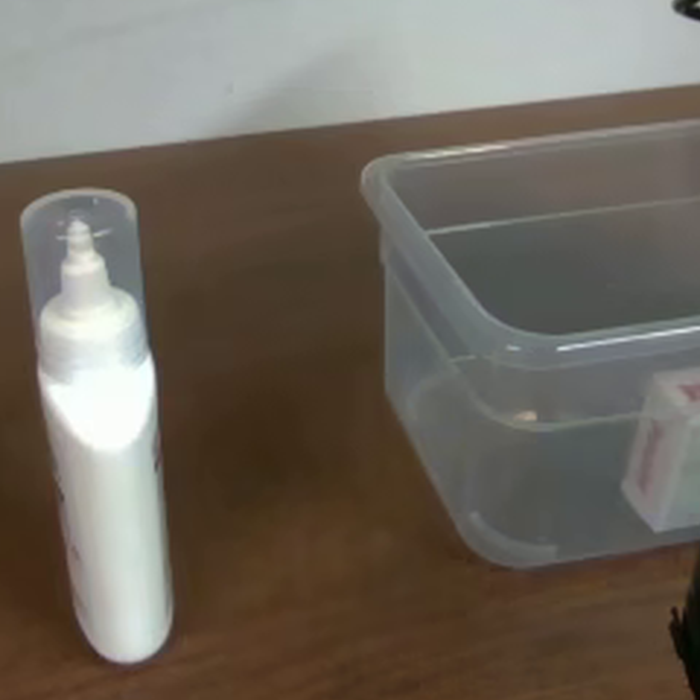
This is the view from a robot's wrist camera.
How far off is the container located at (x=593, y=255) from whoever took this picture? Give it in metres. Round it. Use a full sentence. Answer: In this image, the depth of the container located at (x=593, y=255) is roughly 0.40 metres.
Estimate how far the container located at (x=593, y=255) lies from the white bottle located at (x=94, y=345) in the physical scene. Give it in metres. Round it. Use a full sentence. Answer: The real-world distance between the white bottle located at (x=94, y=345) and the container located at (x=593, y=255) is approximately 0.25 metres.
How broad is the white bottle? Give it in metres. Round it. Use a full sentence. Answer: A gripper closing on the white bottle needs an opening of about 0.03 metres.
